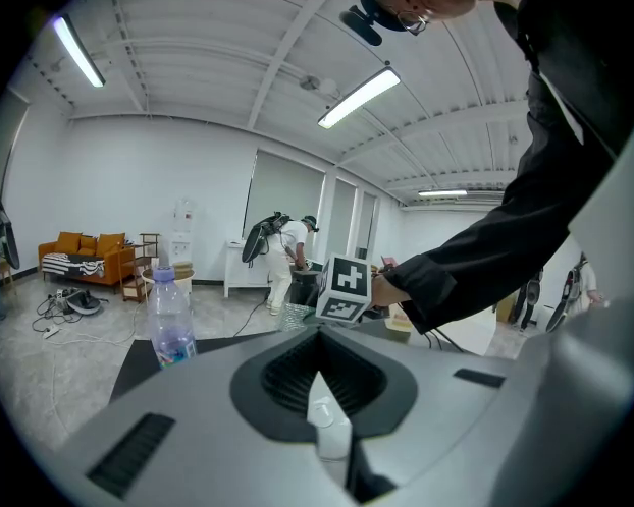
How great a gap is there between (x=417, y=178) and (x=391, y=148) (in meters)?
1.263

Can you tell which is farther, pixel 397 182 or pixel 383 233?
pixel 383 233

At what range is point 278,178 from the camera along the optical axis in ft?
8.658

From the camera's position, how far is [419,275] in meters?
0.190

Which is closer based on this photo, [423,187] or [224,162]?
[224,162]

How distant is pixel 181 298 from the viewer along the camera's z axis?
177 millimetres

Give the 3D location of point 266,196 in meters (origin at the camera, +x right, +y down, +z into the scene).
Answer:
(-0.903, -1.017, 2.583)

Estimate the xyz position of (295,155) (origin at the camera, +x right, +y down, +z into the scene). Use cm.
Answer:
(-41.8, -190.1, 264.7)

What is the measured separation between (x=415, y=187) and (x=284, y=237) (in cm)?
338.9

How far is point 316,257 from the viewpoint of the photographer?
323.0 cm

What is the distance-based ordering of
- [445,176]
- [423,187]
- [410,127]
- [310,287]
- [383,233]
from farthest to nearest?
1. [383,233]
2. [423,187]
3. [445,176]
4. [410,127]
5. [310,287]

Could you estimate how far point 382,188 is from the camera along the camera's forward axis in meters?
3.711

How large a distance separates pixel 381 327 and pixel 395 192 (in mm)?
4543

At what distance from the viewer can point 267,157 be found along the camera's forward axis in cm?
245.0

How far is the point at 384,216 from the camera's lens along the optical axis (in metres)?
4.131

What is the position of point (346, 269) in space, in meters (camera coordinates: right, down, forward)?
(0.039, 0.021, 0.204)

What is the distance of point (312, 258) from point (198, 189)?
2.454 m

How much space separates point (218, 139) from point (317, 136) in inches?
66.75

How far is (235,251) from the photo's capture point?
6.410 feet

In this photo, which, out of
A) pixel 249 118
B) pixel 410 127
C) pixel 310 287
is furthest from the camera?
pixel 249 118

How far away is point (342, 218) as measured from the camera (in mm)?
3501

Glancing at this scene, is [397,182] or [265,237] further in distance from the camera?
[397,182]

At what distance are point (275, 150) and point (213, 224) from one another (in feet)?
5.622
